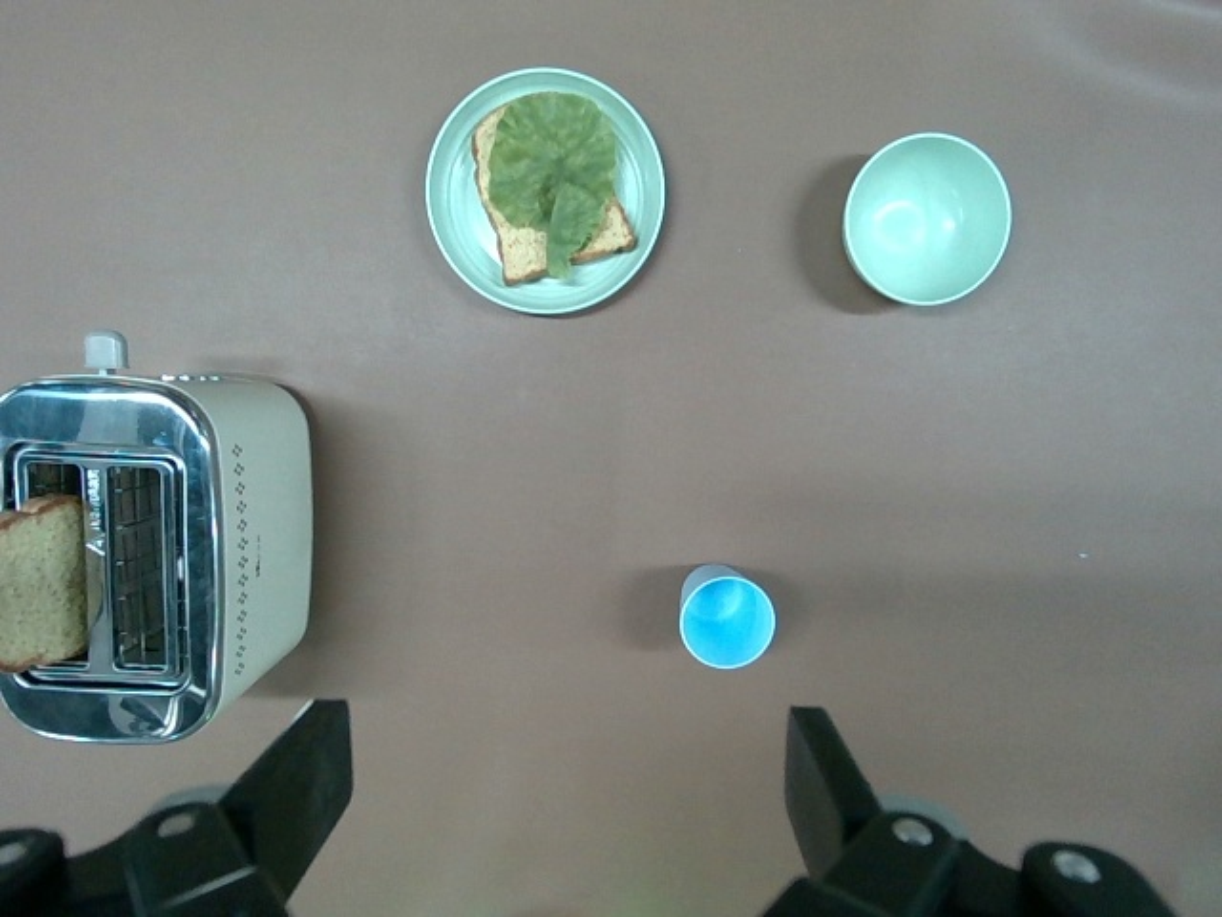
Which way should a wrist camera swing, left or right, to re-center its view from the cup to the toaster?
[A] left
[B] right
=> [A]
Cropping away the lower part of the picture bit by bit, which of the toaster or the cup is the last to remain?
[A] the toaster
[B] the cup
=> [A]
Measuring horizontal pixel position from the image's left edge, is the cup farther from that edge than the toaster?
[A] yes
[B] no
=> [A]
